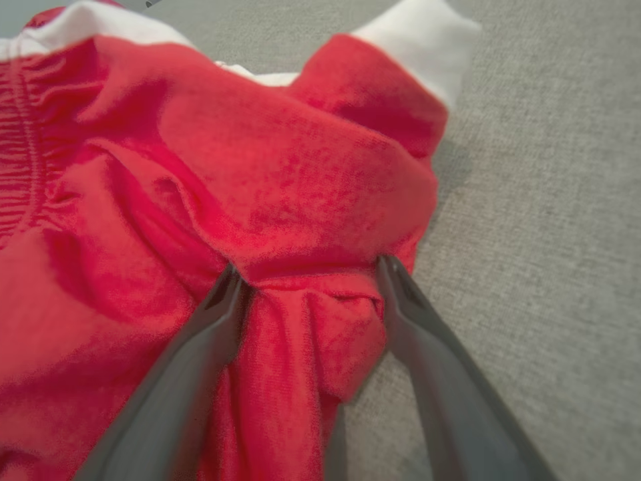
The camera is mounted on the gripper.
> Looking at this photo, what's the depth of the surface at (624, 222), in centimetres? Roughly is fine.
The range from the camera to the surface at (624, 222) is 9 centimetres.
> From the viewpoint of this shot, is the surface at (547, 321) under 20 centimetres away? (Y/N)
Y.
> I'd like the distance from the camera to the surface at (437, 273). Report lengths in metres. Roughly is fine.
The estimated depth of the surface at (437, 273) from the camera is 0.10 metres.
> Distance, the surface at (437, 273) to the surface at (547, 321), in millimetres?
Taking depth into account, the surface at (437, 273) and the surface at (547, 321) are 28 millimetres apart.
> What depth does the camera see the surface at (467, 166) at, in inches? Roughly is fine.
The surface at (467, 166) sits 4 inches from the camera.
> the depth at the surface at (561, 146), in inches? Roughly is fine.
Relative to the camera, the surface at (561, 146) sits at a depth of 4 inches.
